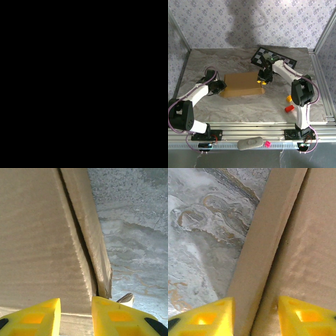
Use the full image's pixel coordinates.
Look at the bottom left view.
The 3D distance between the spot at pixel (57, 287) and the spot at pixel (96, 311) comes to 2.3 in.
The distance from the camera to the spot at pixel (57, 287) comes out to 4.9 in.
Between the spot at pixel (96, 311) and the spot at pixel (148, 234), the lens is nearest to the spot at pixel (96, 311).
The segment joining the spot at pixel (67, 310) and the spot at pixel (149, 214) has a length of 4.8 in.
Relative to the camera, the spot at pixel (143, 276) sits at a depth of 6.7 in.
